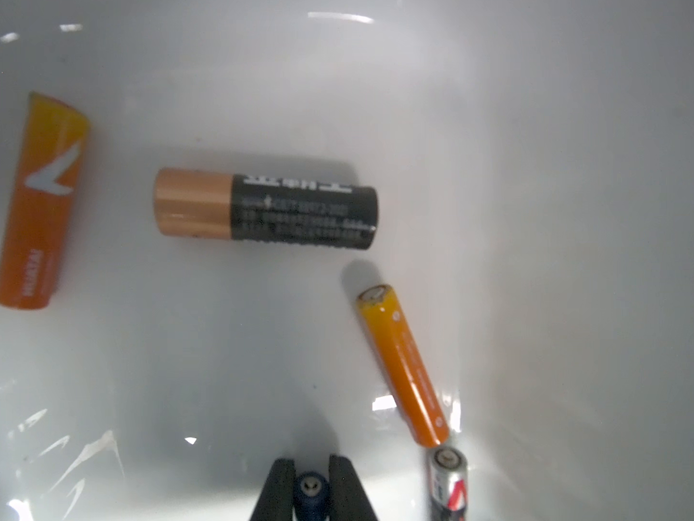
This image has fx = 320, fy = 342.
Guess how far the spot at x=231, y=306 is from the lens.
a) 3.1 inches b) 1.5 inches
a
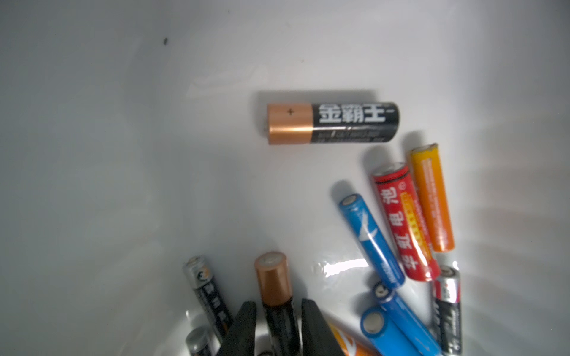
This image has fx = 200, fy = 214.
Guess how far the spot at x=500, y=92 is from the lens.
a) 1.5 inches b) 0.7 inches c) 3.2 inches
c
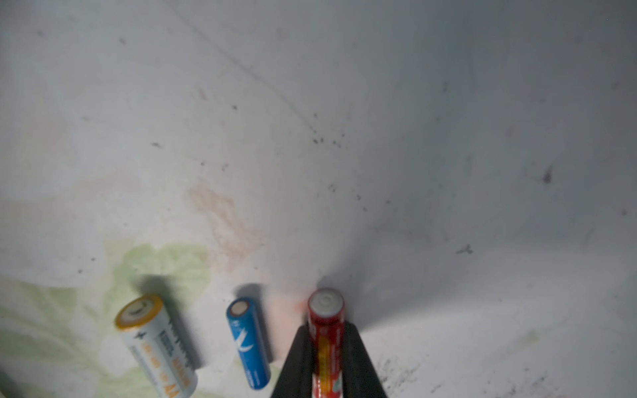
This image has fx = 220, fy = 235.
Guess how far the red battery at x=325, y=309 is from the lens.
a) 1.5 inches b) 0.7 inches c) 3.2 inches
c
